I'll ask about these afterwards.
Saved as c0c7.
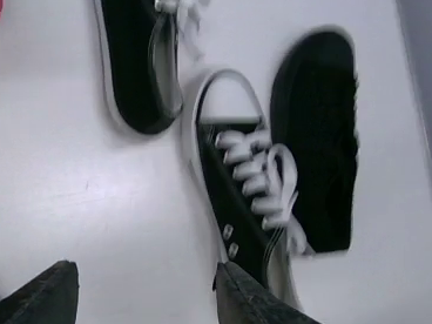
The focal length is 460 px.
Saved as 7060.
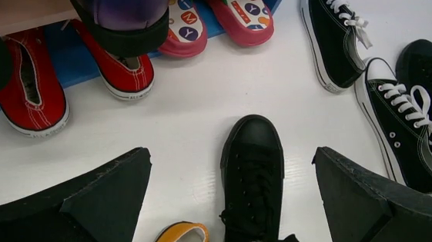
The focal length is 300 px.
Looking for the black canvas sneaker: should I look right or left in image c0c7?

left

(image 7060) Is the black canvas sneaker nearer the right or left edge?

right

